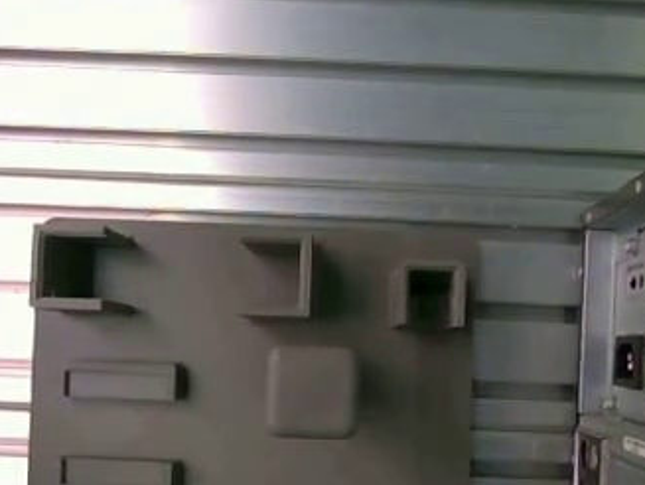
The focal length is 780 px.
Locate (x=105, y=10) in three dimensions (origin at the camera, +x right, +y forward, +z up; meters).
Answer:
(-0.111, 0.424, 0.118)

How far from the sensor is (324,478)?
0.375m

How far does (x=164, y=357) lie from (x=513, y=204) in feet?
0.627

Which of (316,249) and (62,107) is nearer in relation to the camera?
(316,249)

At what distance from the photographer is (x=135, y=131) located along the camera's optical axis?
41.4cm

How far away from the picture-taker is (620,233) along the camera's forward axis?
370 mm

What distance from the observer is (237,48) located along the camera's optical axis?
417 millimetres

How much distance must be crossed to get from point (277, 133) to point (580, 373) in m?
0.195

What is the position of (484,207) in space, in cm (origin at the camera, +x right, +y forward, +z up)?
(8.2, 39.6, 1.7)

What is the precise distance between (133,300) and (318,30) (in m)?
0.166

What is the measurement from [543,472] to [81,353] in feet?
0.780

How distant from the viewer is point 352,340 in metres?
0.384

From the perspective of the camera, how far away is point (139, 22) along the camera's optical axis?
1.385ft

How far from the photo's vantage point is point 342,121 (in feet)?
1.337

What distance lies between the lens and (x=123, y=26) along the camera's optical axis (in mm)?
422

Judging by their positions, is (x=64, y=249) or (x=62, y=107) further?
(x=62, y=107)

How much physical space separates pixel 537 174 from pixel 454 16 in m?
0.091

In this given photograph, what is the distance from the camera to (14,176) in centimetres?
41.6

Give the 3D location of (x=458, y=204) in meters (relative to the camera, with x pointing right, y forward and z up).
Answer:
(0.069, 0.398, 0.019)

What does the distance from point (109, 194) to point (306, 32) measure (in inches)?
5.13

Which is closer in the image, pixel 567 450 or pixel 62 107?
pixel 567 450
